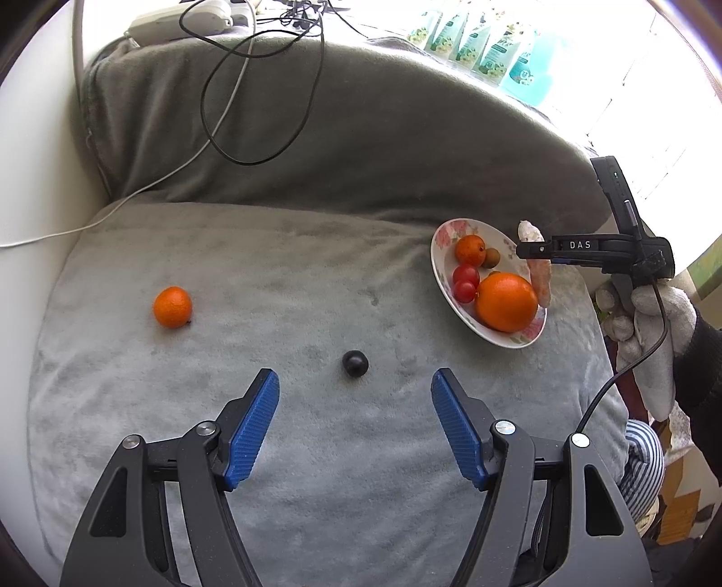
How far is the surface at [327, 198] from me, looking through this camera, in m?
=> 0.340 m
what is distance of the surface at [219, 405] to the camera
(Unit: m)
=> 0.194 m
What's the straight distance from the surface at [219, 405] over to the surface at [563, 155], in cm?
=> 49.2 cm
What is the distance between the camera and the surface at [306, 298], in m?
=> 0.262 m
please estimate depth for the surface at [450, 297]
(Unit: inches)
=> 10.5 in
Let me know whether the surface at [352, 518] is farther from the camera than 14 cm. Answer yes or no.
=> yes
